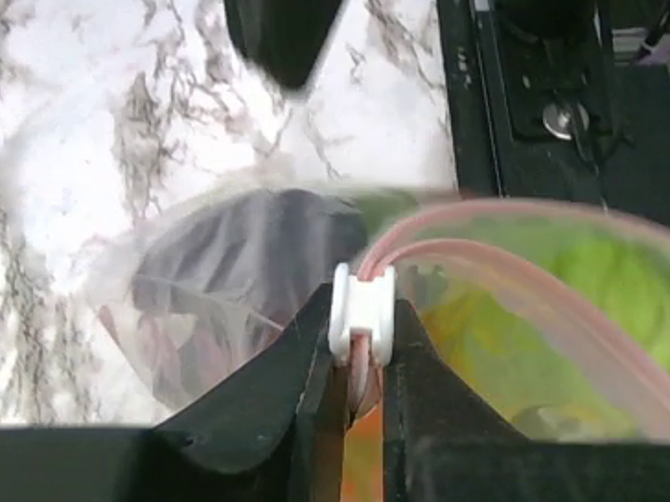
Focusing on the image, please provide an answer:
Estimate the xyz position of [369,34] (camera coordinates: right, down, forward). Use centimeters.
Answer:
(2.4, -15.4, 50.4)

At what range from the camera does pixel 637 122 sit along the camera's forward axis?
0.46 meters

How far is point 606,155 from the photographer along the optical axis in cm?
45.4

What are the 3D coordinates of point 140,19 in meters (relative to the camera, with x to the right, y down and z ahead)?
(-0.138, -0.165, 0.518)

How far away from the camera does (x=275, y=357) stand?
0.11 meters

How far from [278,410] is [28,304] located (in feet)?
1.29

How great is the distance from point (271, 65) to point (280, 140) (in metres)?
0.40

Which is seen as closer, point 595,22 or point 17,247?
point 17,247

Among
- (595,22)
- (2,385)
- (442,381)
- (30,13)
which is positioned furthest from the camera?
(30,13)

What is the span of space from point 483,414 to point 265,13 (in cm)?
5.2

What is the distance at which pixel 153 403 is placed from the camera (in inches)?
16.26

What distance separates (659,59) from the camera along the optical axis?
481mm

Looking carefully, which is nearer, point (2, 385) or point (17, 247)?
point (2, 385)

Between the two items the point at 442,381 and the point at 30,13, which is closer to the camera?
the point at 442,381

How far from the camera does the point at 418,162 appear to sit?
463 mm

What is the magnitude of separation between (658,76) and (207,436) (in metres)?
0.48

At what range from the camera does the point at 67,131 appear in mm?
485

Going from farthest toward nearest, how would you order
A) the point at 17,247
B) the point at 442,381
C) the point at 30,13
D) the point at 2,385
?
1. the point at 30,13
2. the point at 17,247
3. the point at 2,385
4. the point at 442,381

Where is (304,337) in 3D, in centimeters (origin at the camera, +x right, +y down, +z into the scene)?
(-0.5, 1.4, 11.6)

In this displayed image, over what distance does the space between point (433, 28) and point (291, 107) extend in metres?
0.12

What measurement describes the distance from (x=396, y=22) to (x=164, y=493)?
0.50 metres

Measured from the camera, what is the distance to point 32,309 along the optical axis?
1.437 feet

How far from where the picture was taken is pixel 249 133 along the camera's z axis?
1.567 ft
